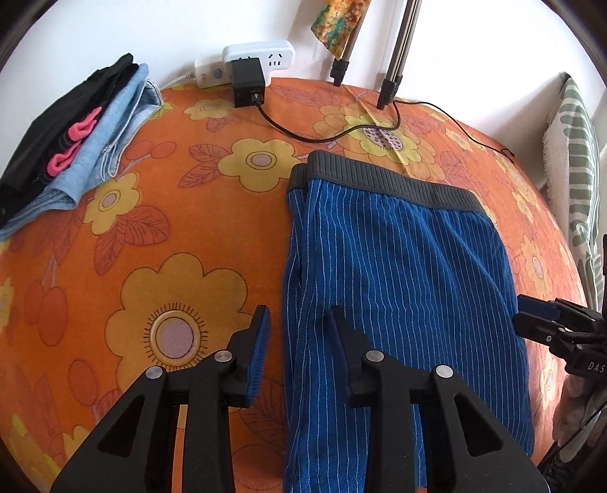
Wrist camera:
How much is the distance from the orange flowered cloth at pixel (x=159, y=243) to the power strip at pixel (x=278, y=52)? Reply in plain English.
As the crow flies, the orange flowered cloth at pixel (x=159, y=243) to the power strip at pixel (x=278, y=52) is 28.2 cm.
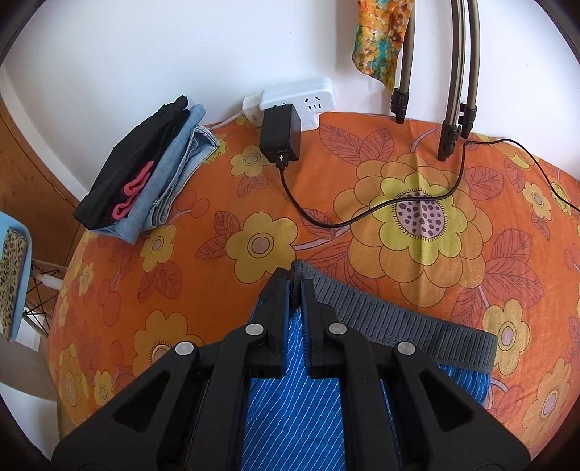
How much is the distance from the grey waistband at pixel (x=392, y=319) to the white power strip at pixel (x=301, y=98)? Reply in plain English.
As the crow flies, the grey waistband at pixel (x=392, y=319) to the white power strip at pixel (x=301, y=98) is 25.3 cm.
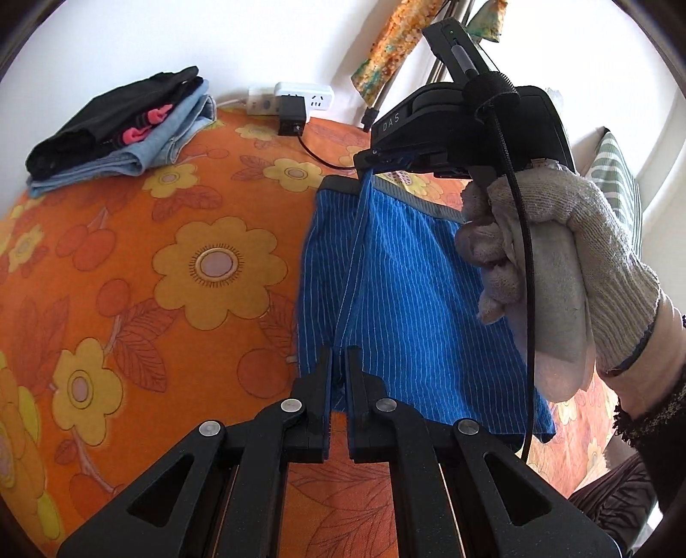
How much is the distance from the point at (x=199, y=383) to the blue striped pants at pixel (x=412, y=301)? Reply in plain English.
As the crow flies, the point at (x=199, y=383) to the blue striped pants at pixel (x=412, y=301) is 16.0 cm.
